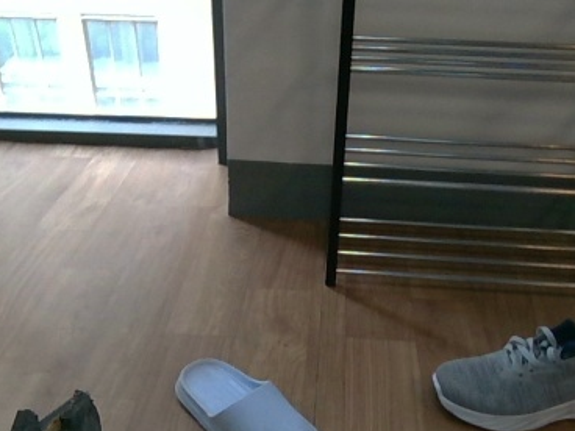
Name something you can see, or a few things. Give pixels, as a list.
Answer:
- wall pillar (291, 55)

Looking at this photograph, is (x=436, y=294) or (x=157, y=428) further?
(x=436, y=294)

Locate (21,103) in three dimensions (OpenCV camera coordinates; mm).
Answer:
(-894, -371, 2142)

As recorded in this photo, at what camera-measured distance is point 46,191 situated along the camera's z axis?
138.7 centimetres

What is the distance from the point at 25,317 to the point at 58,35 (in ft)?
4.435

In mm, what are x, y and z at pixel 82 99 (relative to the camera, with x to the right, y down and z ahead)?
(-683, -383, 2125)

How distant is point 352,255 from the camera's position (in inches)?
43.03

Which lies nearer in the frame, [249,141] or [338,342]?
[338,342]

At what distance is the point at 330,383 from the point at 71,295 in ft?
1.525

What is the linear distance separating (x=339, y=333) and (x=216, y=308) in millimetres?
200

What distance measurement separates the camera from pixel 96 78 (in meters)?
2.092

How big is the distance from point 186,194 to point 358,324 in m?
0.578

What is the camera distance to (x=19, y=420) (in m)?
0.084

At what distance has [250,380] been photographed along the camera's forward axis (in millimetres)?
791

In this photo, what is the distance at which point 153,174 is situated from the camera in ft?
4.775

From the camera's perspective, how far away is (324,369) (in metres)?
0.832

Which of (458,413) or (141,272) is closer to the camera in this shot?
(458,413)

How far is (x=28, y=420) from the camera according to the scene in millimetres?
83
